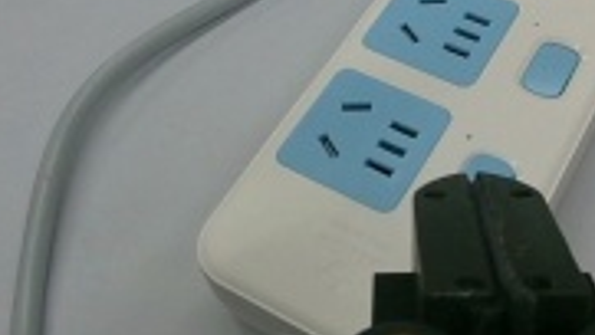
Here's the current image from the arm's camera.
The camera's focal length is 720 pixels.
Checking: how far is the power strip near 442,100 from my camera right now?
Looks like 7.2 in.

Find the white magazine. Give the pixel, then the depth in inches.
The camera can't see the white magazine from here.

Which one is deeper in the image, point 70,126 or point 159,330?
That's point 70,126.

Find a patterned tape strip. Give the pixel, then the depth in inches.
I can't spot any patterned tape strip.

